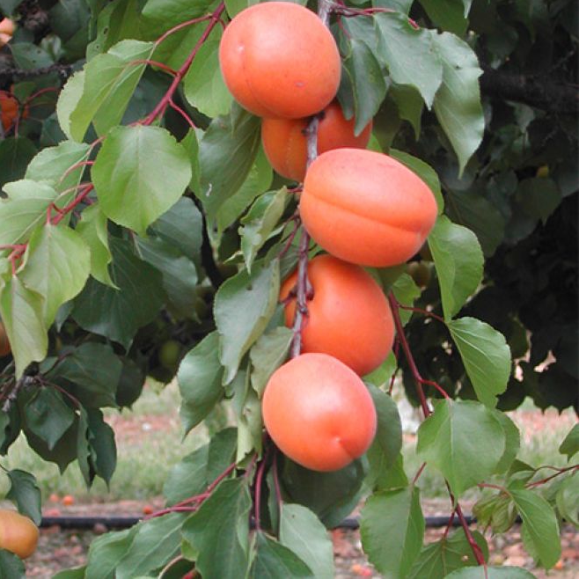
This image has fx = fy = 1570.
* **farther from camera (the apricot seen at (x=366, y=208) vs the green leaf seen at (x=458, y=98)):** The green leaf.
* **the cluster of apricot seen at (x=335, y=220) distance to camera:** 60.5 cm.
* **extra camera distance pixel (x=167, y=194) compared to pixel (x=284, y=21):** 9.5 cm.
